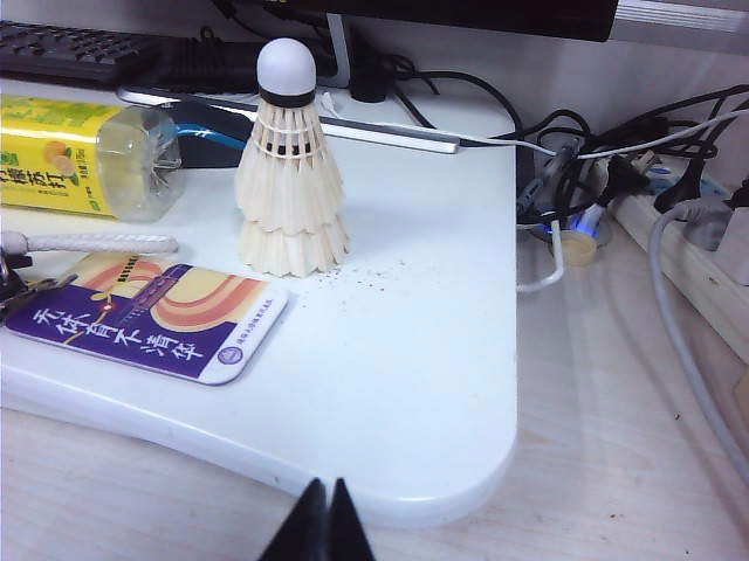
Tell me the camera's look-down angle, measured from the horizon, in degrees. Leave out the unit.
36
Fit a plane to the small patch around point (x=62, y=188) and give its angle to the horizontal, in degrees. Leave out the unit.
82
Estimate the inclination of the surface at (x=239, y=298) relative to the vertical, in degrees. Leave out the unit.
89
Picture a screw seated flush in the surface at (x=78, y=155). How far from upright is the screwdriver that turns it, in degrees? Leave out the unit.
78
